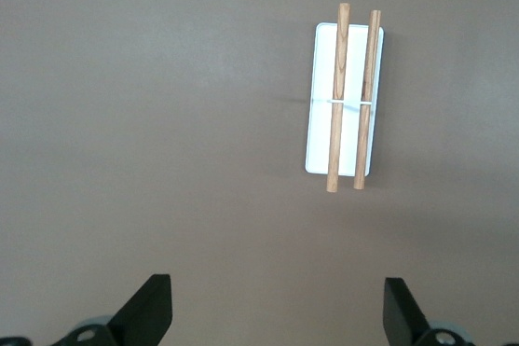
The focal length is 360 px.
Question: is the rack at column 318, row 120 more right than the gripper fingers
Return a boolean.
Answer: true

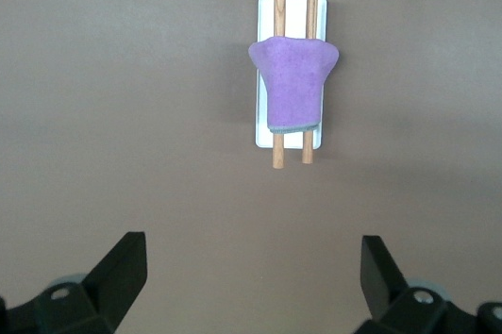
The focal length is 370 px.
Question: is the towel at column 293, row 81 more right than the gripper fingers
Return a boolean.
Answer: true

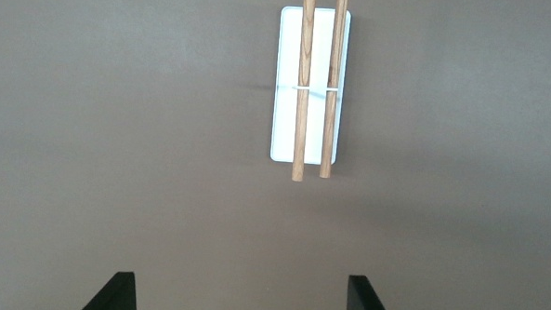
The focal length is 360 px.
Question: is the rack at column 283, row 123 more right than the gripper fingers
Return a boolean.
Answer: true

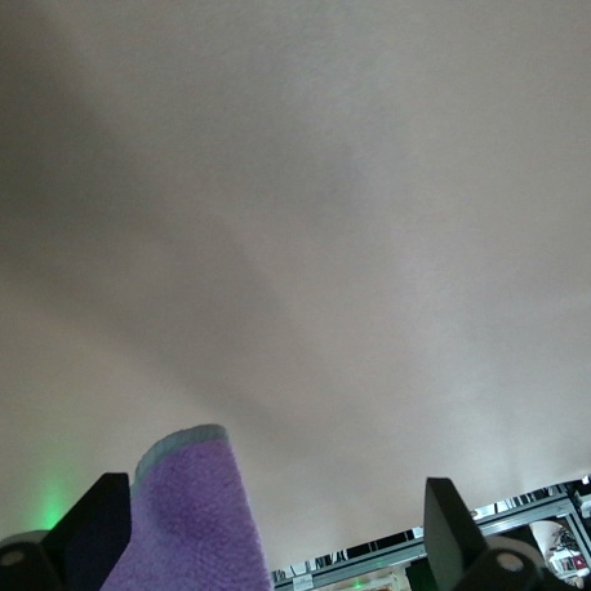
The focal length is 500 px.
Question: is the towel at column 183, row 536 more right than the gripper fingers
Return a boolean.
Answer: false

